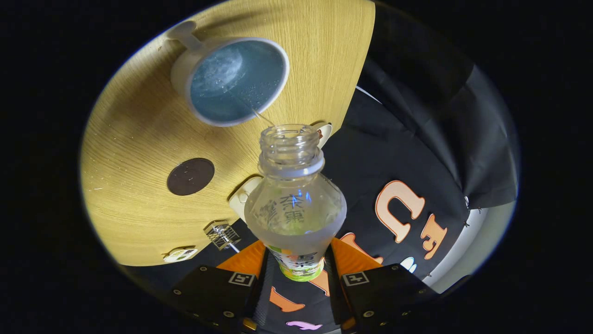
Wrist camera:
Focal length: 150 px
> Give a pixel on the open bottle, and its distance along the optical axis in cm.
(x=295, y=204), 7.5 cm
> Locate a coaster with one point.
(x=190, y=176)
